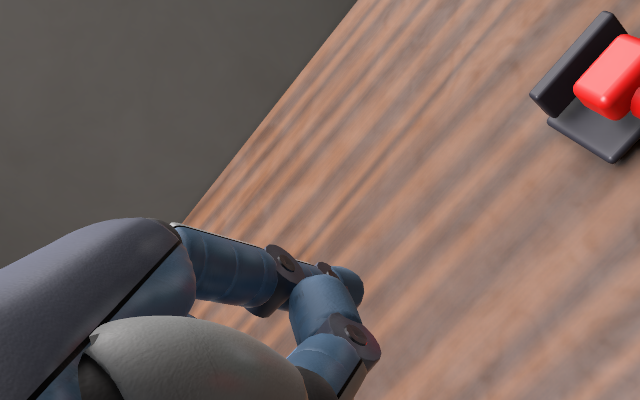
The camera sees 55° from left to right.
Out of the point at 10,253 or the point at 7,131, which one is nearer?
the point at 7,131

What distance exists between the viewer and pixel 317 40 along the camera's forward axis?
2.442 meters

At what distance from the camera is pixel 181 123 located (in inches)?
95.65

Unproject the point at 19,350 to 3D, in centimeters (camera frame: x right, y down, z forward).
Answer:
(-3.4, 1.7, 6.9)

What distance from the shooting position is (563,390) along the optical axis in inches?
15.00

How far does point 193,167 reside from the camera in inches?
100.03

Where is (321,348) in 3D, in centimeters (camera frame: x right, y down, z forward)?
(0.0, 2.9, 11.9)

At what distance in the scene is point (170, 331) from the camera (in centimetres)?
8.4

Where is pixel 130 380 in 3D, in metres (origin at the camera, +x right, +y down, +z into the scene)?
(-0.023, 0.022, 0.076)

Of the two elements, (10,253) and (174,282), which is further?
(10,253)

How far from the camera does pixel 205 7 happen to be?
2240 millimetres

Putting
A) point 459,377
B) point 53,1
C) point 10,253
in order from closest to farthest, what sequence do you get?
1. point 459,377
2. point 53,1
3. point 10,253

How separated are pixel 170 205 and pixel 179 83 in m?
0.538

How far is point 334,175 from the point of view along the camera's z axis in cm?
67.4

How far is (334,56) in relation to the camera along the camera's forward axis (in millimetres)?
801

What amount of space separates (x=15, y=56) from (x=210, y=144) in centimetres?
77.0

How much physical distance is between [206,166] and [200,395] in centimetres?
252.5

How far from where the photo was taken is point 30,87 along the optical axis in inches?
85.88

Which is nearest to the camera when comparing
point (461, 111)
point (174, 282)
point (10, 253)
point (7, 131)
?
point (174, 282)

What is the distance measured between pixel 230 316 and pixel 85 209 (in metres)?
1.974

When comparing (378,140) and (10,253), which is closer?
(378,140)

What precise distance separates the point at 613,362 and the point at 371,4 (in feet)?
1.843
